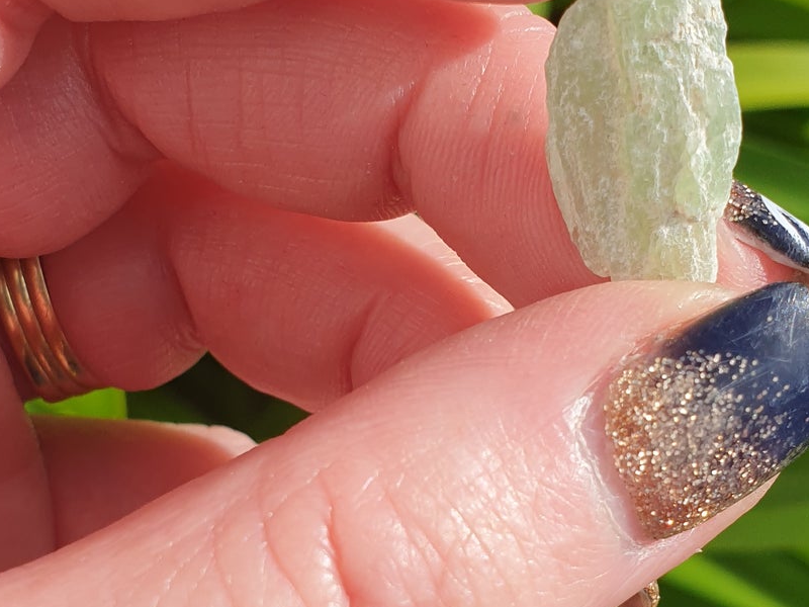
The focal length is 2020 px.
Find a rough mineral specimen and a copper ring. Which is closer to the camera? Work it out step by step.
Rough mineral specimen: pixel (645, 111), depth ≈ 13.7 cm
Copper ring: pixel (33, 328), depth ≈ 17.4 cm
Comparison: 13.7 < 17.4
Closer to the camera: rough mineral specimen
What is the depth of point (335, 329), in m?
0.170
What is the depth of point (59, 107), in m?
0.166
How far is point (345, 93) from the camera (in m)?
0.161
